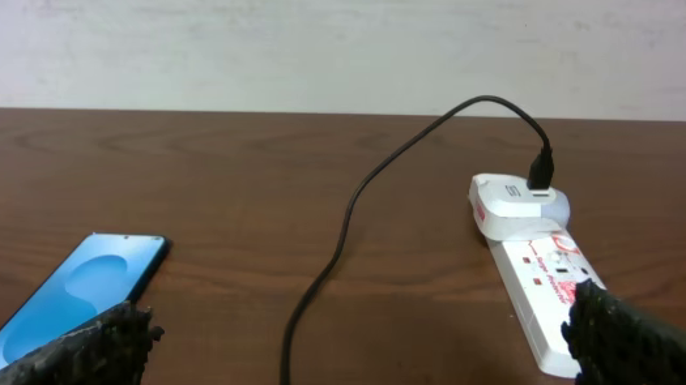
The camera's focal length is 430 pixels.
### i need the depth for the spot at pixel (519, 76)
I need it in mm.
Maybe 582 millimeters.

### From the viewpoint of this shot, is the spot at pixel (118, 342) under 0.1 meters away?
Yes

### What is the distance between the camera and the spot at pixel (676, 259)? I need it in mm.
Somewhere near 364 millimeters.

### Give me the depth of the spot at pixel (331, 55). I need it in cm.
Depth: 57.4 centimeters.

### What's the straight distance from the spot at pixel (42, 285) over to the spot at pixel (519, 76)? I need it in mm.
I get 588 millimeters.

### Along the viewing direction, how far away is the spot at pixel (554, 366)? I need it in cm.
Roughly 26.6 centimeters from the viewpoint.

